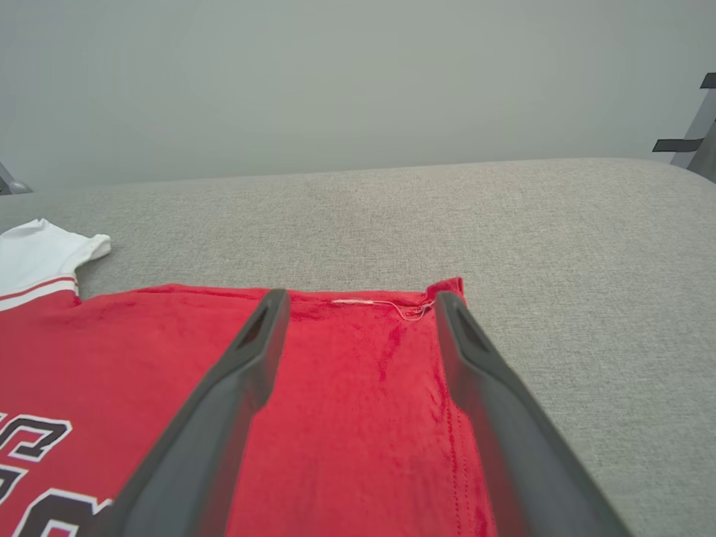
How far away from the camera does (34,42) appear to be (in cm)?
46.8

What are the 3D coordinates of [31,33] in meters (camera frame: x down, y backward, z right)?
(-0.319, -0.460, -0.441)

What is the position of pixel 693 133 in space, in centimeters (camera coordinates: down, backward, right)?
(-18.4, -49.3, 45.9)

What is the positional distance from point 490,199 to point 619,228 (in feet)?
0.321

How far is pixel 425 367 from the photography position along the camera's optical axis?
199mm

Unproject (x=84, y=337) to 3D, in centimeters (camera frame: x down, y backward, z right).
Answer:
(4.3, -22.3, -17.2)

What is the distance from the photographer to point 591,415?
182 mm

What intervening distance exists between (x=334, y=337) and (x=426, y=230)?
12.0cm

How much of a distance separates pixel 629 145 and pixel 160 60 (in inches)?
25.48

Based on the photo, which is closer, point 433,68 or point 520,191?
point 520,191

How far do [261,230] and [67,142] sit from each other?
528mm

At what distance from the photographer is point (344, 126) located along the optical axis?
513 mm

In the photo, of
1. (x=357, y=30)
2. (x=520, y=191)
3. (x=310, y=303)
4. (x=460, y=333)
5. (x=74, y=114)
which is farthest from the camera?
(x=74, y=114)

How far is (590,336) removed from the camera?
21.2cm

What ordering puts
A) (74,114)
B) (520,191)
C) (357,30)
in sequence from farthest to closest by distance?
(74,114) → (357,30) → (520,191)

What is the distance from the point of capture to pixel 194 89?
1.631ft

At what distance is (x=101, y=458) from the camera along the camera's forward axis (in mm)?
173

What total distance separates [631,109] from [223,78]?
534 mm

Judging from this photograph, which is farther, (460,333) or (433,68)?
(433,68)

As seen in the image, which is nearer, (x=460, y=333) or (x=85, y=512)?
(x=460, y=333)

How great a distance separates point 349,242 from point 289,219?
6.0 centimetres

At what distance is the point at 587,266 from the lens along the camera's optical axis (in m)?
0.252

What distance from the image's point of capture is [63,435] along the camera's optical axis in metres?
0.182
